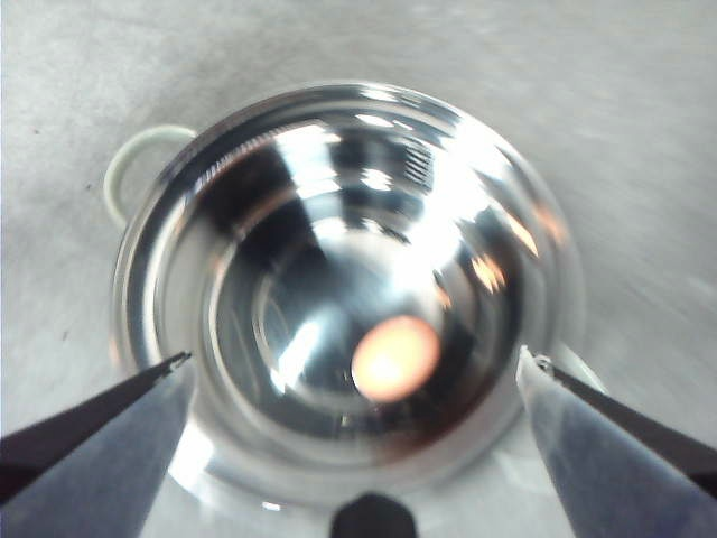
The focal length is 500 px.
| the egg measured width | 66 mm |
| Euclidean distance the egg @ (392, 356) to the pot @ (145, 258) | 165 mm |
